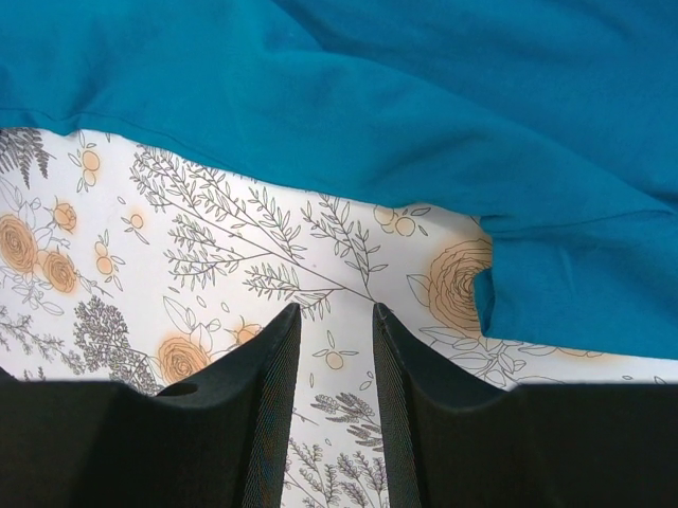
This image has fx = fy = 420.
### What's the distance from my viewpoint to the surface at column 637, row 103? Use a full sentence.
From the lens, the surface at column 637, row 103 is about 11.9 cm away.

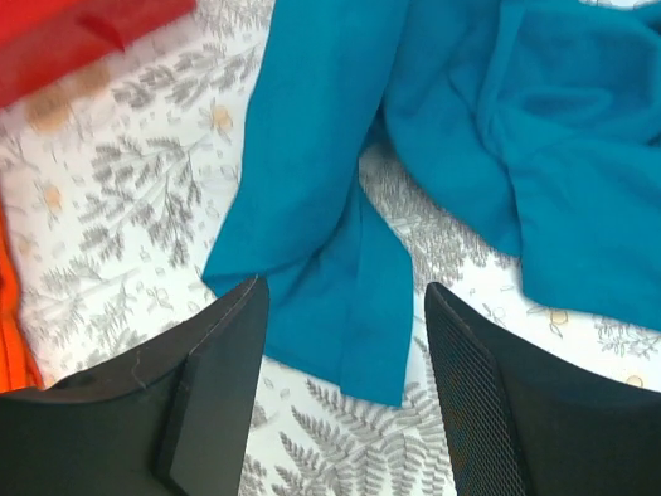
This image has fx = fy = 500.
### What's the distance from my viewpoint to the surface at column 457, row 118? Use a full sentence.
From the lens, the surface at column 457, row 118 is about 26.3 cm away.

